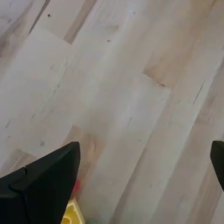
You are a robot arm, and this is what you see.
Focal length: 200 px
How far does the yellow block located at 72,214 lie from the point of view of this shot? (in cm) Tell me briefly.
20.5 centimetres or so.
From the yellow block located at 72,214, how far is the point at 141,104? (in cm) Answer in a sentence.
It's about 14.0 centimetres.
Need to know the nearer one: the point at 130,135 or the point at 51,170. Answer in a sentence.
The point at 51,170 is nearer.
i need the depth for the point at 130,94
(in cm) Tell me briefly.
About 24.1 centimetres from the camera.
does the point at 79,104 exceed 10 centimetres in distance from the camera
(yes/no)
yes
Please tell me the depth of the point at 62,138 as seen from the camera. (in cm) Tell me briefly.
Around 22.7 centimetres.
